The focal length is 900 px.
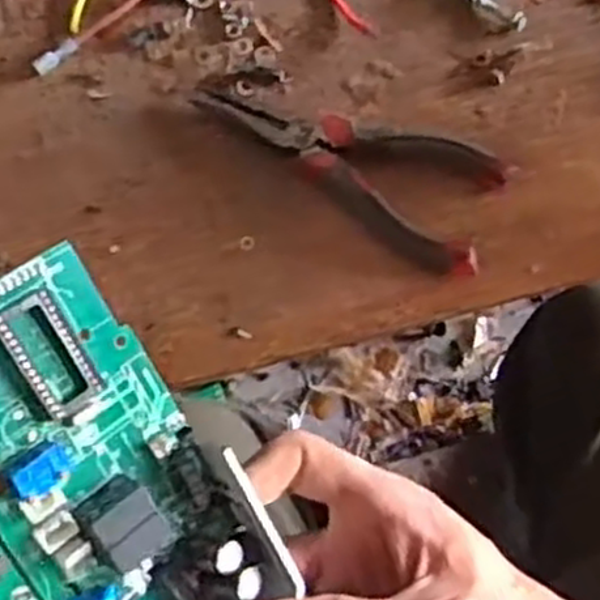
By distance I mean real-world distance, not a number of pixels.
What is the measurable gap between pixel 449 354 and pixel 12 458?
0.890 meters

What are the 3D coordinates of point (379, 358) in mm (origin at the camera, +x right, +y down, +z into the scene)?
(103, 73, 1137)

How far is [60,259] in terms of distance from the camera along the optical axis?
10.89 inches

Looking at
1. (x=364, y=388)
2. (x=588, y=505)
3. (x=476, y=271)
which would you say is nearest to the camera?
(x=476, y=271)

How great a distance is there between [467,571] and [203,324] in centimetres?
16.9

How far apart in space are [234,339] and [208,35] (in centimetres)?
15.5

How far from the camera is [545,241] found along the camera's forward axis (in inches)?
15.73

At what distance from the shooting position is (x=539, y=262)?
0.397 meters

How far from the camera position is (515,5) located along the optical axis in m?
0.430

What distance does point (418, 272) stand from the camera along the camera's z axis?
15.70 inches

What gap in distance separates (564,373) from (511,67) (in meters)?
0.217

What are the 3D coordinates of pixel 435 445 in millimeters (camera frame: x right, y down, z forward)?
(166, 174, 1089)

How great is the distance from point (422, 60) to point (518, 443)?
303 millimetres

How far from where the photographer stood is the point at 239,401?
1.136 metres

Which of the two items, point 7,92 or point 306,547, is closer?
point 306,547

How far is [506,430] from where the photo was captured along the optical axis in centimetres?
63.5

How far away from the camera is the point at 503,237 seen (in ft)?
1.314

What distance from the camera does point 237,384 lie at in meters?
1.146

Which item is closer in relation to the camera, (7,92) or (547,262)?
(547,262)

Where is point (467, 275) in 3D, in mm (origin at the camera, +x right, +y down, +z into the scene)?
(75, -11, 395)

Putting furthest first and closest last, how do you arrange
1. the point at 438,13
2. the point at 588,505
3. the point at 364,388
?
the point at 364,388 > the point at 588,505 > the point at 438,13

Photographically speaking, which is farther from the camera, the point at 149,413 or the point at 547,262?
the point at 547,262

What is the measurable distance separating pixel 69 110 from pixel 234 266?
0.116 meters
